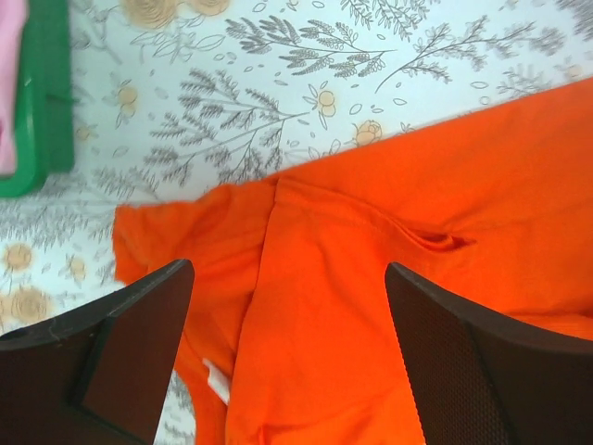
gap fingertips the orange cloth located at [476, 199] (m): 0.171
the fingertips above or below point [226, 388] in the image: above
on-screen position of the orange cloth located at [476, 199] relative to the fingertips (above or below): above
